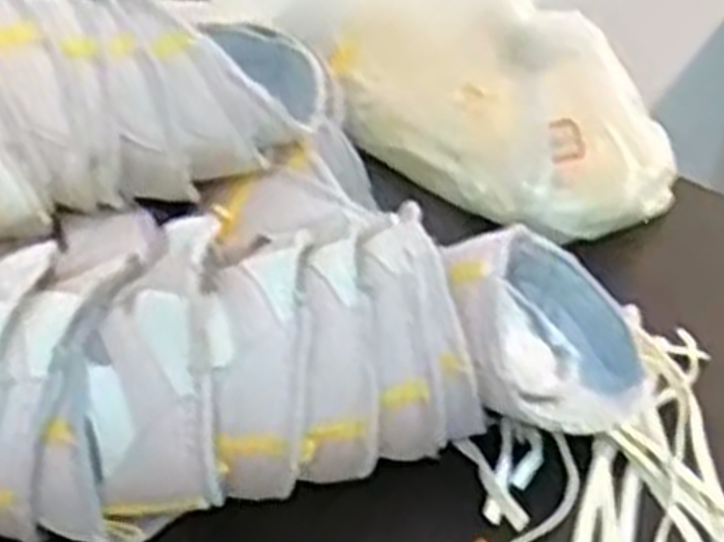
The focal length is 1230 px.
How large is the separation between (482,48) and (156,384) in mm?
446

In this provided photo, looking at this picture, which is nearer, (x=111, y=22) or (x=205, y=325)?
(x=205, y=325)

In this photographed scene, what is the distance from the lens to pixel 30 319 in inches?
18.55

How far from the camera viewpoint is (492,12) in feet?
2.71

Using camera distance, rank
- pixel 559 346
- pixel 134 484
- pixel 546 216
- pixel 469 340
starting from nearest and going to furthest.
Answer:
pixel 134 484 → pixel 469 340 → pixel 559 346 → pixel 546 216

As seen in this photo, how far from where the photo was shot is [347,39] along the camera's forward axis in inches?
34.57

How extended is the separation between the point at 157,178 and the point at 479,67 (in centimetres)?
33.1

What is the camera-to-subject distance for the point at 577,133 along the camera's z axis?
2.540 ft

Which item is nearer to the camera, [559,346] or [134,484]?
[134,484]

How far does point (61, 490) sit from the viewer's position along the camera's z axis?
0.47 meters

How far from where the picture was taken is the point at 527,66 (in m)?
0.80

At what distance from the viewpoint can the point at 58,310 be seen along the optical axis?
18.68 inches

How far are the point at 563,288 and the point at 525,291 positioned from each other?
0.071ft

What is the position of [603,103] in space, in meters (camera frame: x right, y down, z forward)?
(0.152, -0.105, 0.767)

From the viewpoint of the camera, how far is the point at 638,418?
59.1 centimetres

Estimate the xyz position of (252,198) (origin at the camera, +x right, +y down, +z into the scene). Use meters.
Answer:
(-0.054, -0.036, 0.617)

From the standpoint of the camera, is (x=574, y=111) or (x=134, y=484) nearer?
(x=134, y=484)

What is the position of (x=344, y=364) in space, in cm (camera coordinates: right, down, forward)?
(-0.7, 3.8, 50.2)

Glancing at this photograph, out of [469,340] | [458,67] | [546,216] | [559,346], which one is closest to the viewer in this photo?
[469,340]

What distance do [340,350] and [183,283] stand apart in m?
0.07

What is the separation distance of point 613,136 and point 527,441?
10.21 inches

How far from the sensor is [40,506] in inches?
18.48

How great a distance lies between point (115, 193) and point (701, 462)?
11.80 inches
